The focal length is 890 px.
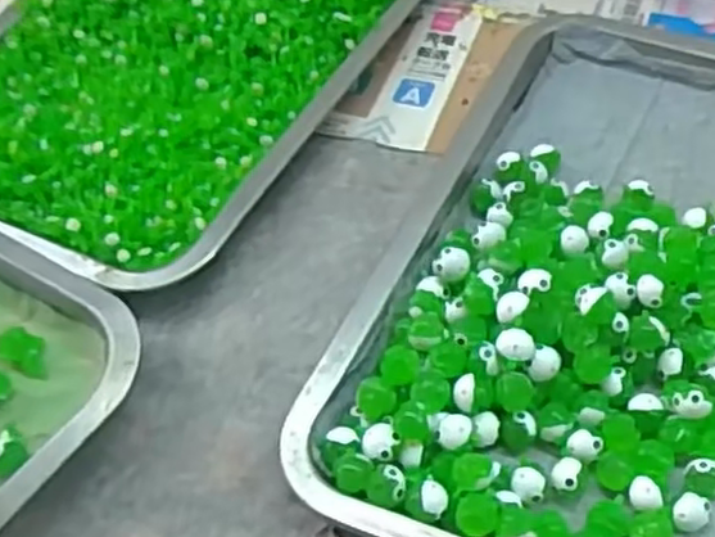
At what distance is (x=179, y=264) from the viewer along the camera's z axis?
43.2cm

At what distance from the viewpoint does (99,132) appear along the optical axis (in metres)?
0.486

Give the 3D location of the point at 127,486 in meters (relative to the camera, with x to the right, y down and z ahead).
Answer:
(-0.090, 0.088, 0.377)

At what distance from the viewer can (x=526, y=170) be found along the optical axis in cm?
43.1

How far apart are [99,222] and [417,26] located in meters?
0.213

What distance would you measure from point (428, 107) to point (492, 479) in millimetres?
230

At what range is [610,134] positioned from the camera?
1.487ft

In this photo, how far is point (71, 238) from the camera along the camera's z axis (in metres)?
0.441

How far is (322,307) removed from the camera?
407 mm

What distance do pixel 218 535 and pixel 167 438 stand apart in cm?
5.0

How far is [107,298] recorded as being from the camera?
0.409 meters

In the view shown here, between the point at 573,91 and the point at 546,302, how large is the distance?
0.161 metres

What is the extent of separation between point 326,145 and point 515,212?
4.46 inches

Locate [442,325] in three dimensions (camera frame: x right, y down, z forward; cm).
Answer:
(3.7, 2.4, 37.3)

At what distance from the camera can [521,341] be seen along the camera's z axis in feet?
1.149

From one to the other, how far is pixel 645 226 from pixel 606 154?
6.3 centimetres

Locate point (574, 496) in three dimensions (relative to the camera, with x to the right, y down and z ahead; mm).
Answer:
(86, 90, 339)

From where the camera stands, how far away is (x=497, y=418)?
35.4cm
